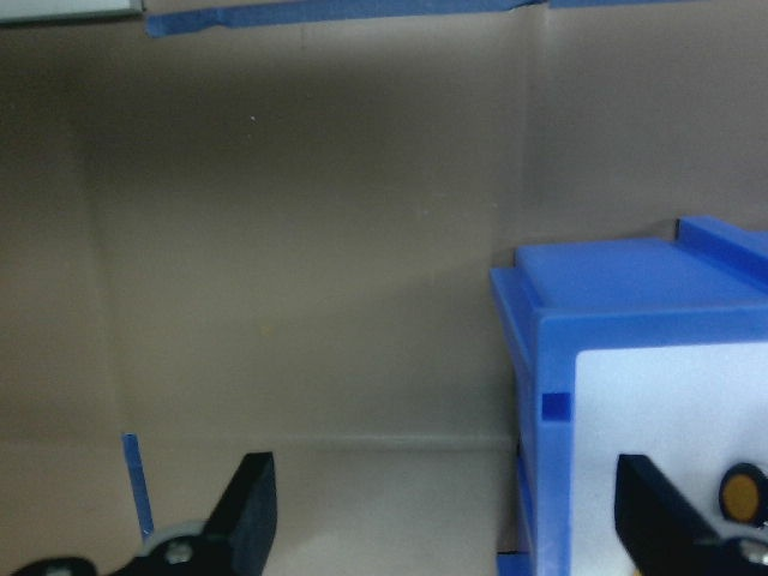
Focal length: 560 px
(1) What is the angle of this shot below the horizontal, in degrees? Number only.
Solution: 73
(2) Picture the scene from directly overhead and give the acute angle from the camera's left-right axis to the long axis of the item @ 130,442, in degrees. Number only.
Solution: 87
